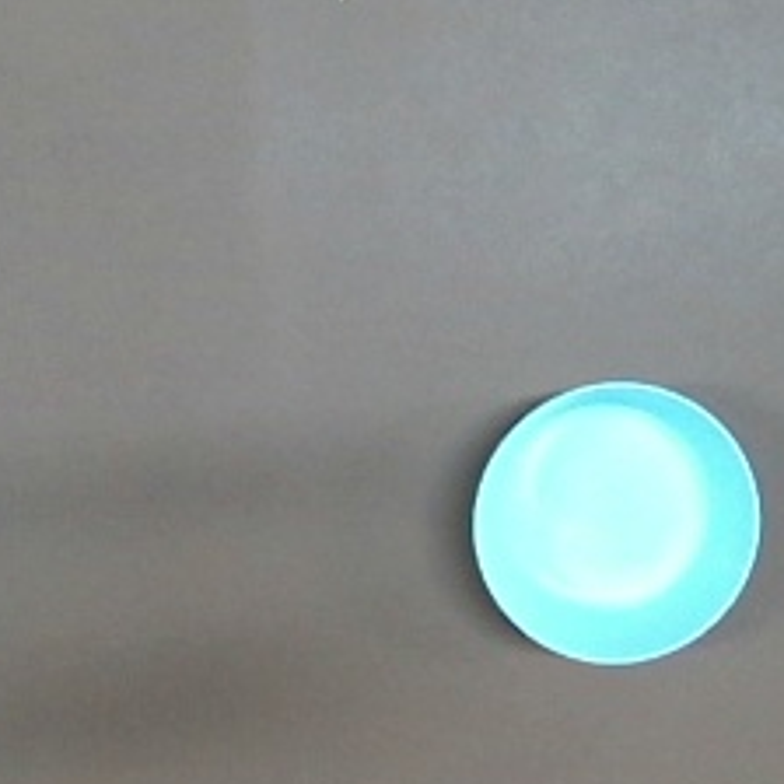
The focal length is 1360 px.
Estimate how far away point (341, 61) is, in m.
0.584
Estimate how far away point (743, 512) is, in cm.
58.5
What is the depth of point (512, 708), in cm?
63.1
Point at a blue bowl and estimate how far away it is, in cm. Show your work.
Pixel: (621, 516)
Endpoints: (515, 623), (718, 420)
Size in the image = √((718 - 515)² + (623 - 420)²) = 287 px
Real size ≈ 12.5 cm
Depth = focal length × real size / size in the image = 1360 × 12.5 / 287 = 59.2 cm
